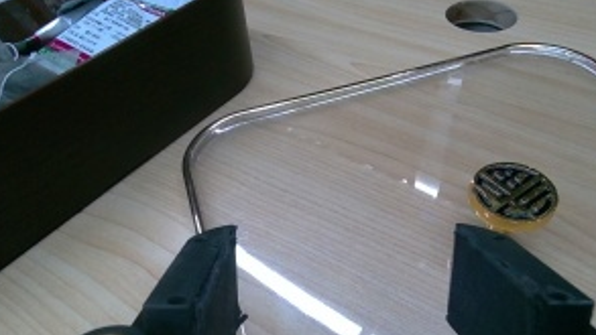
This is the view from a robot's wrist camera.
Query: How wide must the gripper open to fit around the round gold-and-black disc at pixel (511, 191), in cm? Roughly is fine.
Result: ~3 centimetres
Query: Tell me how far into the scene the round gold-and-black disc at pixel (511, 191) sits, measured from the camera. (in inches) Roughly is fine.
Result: ~7 inches
